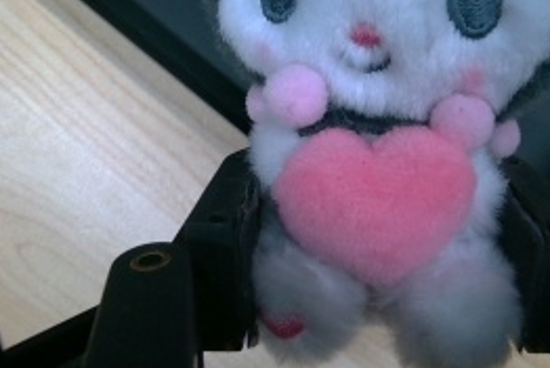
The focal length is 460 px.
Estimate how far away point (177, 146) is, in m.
0.175
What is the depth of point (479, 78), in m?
0.063
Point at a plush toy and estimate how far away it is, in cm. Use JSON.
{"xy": [406, 19], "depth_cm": 6.1}
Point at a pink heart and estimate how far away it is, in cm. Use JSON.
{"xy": [372, 198], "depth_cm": 6.0}
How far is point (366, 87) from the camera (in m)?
0.066
